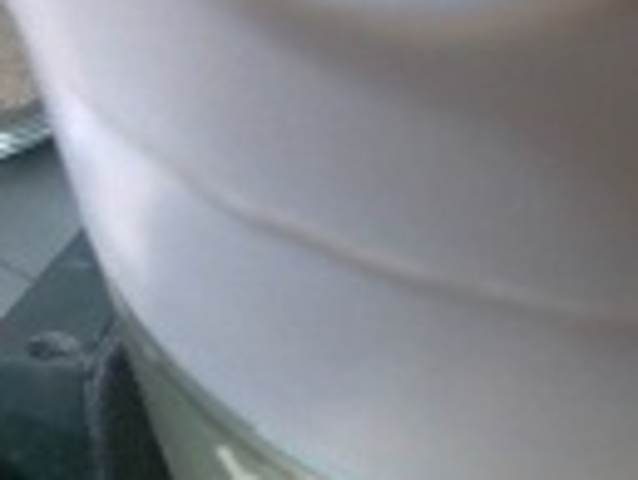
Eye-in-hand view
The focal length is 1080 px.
Question: Find the depth of the spot at pixel x=284, y=329.
Answer: 59 millimetres

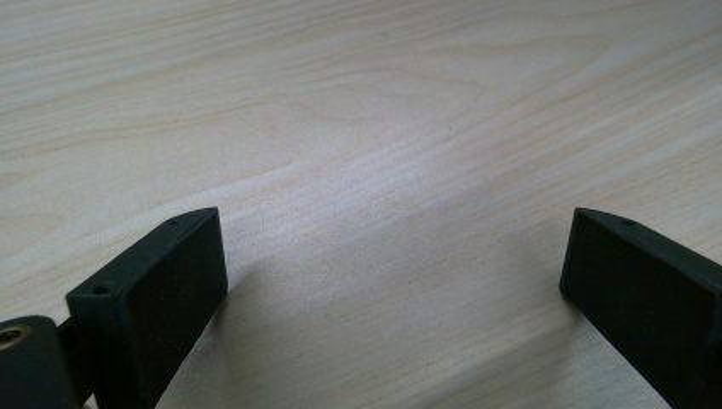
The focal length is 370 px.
Question: Find the depth of the spot at pixel x=421, y=53.
Answer: 181 millimetres

